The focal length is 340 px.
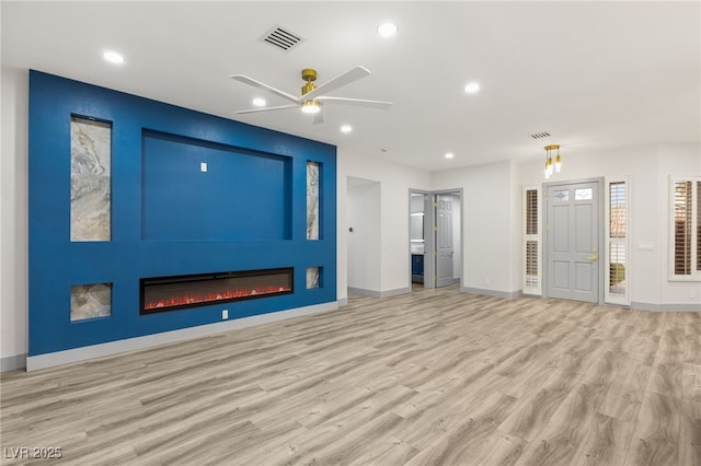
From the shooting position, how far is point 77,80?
3734mm

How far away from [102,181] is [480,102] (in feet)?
15.1

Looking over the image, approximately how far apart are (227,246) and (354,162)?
3.11 m

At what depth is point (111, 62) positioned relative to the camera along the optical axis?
3361mm

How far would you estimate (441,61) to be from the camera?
10.8 feet

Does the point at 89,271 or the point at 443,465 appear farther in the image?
the point at 89,271

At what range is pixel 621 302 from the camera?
6.49 metres

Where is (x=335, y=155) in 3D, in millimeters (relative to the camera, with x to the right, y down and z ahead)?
(-276, -1441, 6422)

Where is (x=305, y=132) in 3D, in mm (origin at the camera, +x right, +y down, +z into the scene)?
(-744, -1640, 5633)

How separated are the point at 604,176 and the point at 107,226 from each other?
823 cm

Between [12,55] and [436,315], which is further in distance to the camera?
[436,315]

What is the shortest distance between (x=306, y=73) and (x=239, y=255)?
2.77 m

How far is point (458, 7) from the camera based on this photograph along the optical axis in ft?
8.19

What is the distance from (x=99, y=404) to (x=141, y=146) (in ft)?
9.71

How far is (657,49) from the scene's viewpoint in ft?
9.96

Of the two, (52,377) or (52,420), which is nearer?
(52,420)

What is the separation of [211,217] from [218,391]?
2.67 metres

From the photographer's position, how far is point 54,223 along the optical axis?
11.7ft

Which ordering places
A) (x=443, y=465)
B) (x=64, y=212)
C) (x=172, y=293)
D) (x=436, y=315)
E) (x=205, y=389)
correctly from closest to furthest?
(x=443, y=465), (x=205, y=389), (x=64, y=212), (x=172, y=293), (x=436, y=315)

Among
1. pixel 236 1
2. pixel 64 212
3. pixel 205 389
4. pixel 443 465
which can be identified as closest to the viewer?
pixel 443 465

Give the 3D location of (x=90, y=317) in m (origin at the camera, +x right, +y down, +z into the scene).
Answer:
(-2.91, 0.95, 3.85)

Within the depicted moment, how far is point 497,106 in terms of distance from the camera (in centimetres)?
440

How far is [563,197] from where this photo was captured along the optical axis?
720 cm
